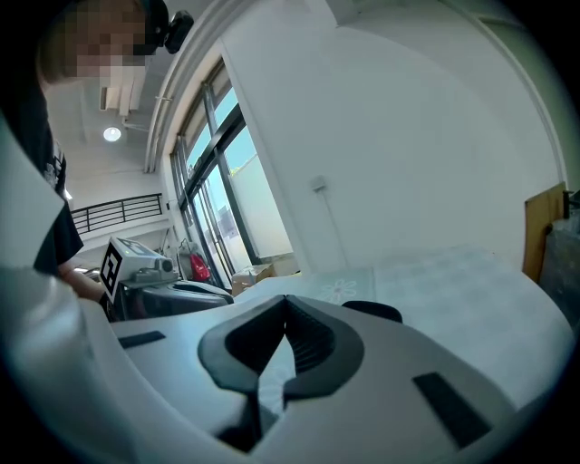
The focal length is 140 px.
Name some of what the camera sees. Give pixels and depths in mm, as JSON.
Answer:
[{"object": "case", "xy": [372, 310], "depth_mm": 272}]

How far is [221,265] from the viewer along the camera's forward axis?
2.478 meters

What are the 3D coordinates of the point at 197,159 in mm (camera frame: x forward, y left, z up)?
(2314, 1892, 1428)

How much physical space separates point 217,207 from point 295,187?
5.776 feet

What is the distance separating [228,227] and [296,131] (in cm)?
171.9

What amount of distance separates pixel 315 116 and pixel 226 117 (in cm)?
151.3

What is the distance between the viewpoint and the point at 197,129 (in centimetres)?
215.6

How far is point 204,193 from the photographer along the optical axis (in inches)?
89.12

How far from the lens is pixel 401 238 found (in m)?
0.652

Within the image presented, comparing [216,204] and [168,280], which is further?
[216,204]

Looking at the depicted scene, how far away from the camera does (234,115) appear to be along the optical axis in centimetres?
139.8

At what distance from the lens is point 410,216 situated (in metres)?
0.605

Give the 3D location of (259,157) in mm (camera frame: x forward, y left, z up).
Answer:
(1041, 246, 590)

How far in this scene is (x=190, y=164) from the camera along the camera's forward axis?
2271 millimetres

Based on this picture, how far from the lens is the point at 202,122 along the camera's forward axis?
6.579ft

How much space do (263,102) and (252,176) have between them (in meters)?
0.832

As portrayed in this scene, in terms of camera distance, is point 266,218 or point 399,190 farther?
point 266,218

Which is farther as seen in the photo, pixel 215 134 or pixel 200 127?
pixel 200 127
